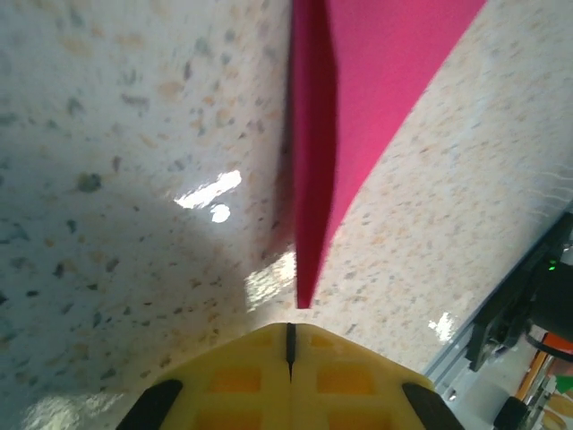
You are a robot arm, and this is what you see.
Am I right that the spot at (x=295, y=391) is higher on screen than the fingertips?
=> No.
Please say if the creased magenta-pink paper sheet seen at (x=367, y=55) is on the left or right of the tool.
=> Right.
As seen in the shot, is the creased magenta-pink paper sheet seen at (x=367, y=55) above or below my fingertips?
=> Above.
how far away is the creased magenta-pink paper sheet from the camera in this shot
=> Around 82 mm.
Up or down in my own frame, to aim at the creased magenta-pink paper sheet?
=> Up.
